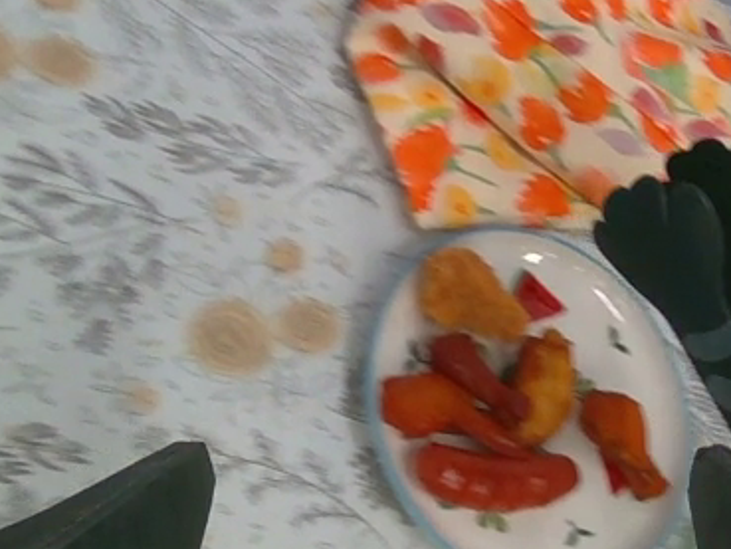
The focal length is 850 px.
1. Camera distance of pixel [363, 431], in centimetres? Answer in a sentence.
The distance between the lens and pixel [363, 431] is 43 cm.
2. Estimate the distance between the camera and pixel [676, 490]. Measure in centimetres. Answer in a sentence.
Measured from the camera, pixel [676, 490] is 46 cm away.
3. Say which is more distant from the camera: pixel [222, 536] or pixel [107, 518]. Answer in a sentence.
Between pixel [222, 536] and pixel [107, 518], the more distant from the lens is pixel [222, 536].
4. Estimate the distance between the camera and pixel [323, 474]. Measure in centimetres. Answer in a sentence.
Pixel [323, 474] is at a depth of 41 cm.
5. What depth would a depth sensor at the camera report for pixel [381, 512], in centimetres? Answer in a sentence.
The image puts pixel [381, 512] at a depth of 41 cm.
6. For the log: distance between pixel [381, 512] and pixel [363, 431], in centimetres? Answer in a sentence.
A string stretched from pixel [381, 512] to pixel [363, 431] would measure 4 cm.
